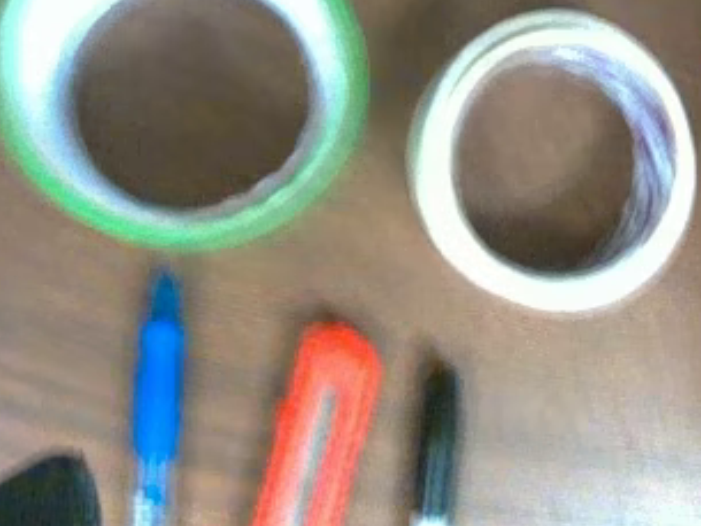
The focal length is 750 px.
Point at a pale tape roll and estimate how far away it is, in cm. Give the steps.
Position in the image: (566, 40)
Endpoints: (453, 61), (661, 269)
Span in pixels = sqrt((661 - 453)**2 + (269 - 61)**2) = 294 px
Actual span ~ 9.6 cm
Distance from the camera = focal length * actual span / span in pixels = 750 * 9.6 / 294 = 24.5 cm
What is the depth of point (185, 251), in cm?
23.6
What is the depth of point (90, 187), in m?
0.189
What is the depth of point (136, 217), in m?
0.189
